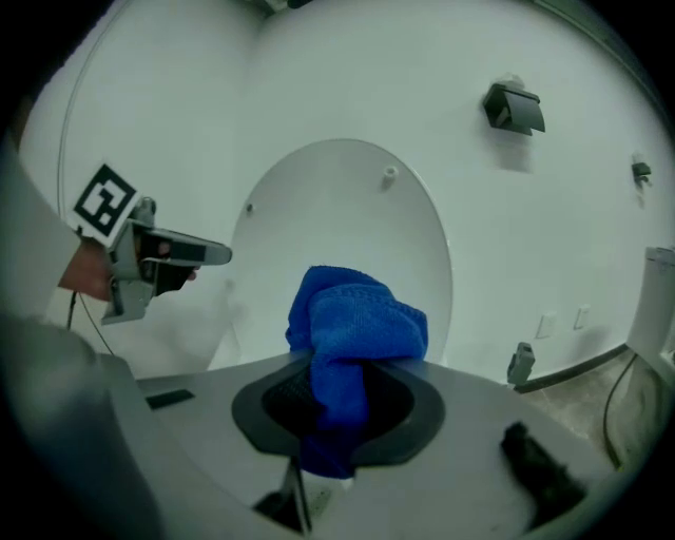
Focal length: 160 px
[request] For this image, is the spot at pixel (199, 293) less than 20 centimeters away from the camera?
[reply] no
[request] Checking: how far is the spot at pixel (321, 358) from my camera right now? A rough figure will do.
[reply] 8 centimeters
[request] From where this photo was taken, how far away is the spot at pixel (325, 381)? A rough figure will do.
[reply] 7 centimeters
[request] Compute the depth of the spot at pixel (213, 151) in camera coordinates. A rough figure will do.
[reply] 51 centimeters
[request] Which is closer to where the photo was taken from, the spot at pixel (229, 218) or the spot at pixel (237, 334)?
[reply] the spot at pixel (237, 334)
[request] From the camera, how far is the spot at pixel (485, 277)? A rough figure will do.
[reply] 32 centimeters
